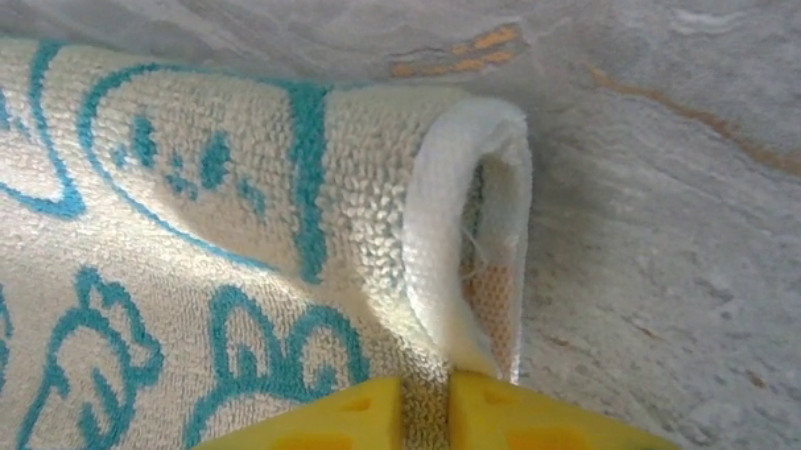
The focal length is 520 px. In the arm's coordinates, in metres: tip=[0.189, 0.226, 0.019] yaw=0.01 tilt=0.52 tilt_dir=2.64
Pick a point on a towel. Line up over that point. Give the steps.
Towel: at (232, 248)
Spot straight below the gripper: (429, 398)
Gap right in the image: about -0.038 m
Gap up in the image: about 0.025 m
Image right, in the arm's axes = (cos(yaw), sin(yaw)) = (cos(0.01), sin(0.01)) = (1.000, 0.010)
Image up, in the arm's axes = (-sin(yaw), cos(yaw)) = (-0.010, 1.000)
Move = gap right * image right + gap up * image up = -0.038 * (1.000, 0.010) + 0.025 * (-0.010, 1.000) = (-0.038, 0.025) m
Goal = tip + move = (0.189, 0.226) + (-0.038, 0.025) = (0.151, 0.251) m
Distance to move = sqrt((-0.038)^2 + 0.025^2) = 0.045 m
Already lined up (within 0.02 m)? 0.045 >= 0.02, so no
